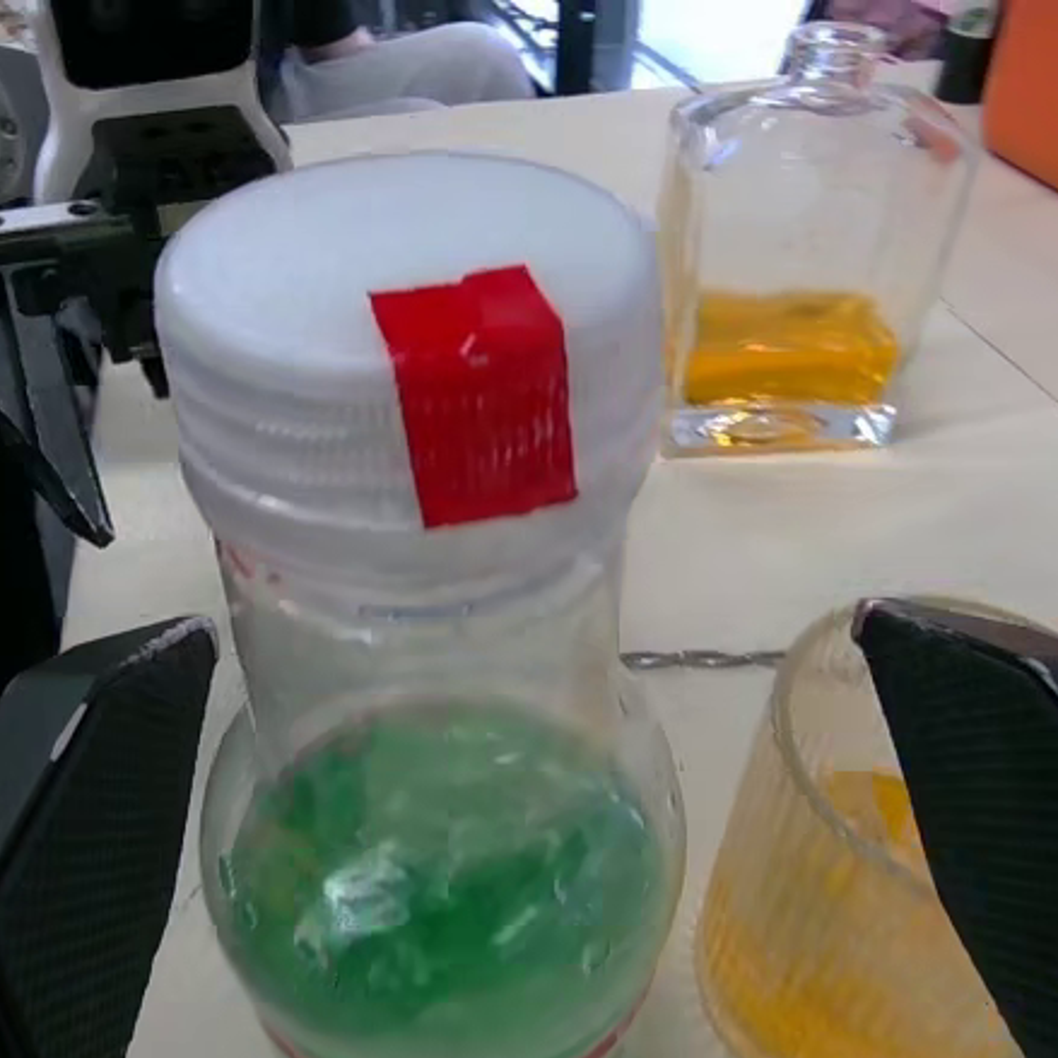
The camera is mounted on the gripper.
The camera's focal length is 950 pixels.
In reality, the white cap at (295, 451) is 36 mm wide.
